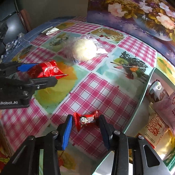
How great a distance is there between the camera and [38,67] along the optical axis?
0.13 m

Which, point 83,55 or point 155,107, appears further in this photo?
point 83,55

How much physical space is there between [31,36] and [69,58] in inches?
17.37

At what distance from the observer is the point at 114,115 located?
126 mm

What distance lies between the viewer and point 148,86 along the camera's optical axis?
124mm

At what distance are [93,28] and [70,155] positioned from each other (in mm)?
401

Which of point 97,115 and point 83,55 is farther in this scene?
point 83,55

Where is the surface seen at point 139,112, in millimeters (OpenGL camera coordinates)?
(93, -41, -122)

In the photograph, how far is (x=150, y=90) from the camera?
118 millimetres

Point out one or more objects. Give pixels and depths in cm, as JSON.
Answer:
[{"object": "small red candy", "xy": [85, 119], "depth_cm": 10.7}]

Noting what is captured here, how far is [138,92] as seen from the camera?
14.2 cm

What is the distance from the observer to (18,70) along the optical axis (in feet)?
0.43

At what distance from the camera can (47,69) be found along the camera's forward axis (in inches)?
5.12

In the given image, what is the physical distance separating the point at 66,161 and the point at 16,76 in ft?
0.89

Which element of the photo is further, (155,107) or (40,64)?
(40,64)

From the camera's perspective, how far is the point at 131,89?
0.479ft

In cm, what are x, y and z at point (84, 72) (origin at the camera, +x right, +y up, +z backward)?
(-0.6, 3.1, -17.0)

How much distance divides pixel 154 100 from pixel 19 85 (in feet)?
0.70
